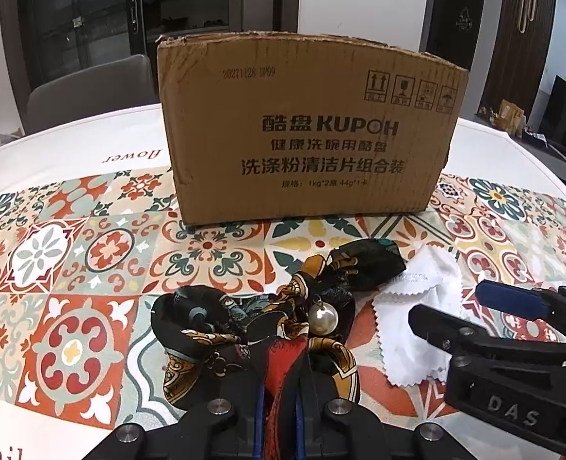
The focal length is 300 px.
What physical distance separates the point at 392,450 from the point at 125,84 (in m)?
0.743

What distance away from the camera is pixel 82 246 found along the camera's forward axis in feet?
0.763

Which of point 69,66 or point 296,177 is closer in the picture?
point 296,177

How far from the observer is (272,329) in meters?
0.110

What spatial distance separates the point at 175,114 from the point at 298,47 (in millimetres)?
89

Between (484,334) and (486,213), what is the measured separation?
0.870ft

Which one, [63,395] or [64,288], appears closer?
[63,395]

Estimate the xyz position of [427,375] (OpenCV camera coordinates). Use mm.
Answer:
(92, 88, 156)

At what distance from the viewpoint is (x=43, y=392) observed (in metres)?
0.129

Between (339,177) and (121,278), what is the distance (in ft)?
0.624

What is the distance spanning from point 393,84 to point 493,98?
2.736 m

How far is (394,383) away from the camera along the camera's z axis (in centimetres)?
15.3

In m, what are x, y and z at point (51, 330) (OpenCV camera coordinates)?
(-0.176, 0.068, 0.166)

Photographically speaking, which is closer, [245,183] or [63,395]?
[63,395]

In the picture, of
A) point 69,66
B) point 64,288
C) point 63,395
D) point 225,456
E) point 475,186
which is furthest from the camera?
point 69,66

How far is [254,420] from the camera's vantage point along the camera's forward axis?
0.066 m

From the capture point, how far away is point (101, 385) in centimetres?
14.2

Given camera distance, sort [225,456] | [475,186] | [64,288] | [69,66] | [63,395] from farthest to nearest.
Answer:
1. [69,66]
2. [475,186]
3. [64,288]
4. [63,395]
5. [225,456]

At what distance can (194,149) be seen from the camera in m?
0.198

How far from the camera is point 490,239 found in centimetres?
26.5

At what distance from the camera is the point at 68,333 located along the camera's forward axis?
0.166 meters

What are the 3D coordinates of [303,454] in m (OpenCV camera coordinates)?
(0.005, 0.052, 0.055)

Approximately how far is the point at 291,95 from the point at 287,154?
4.5 centimetres
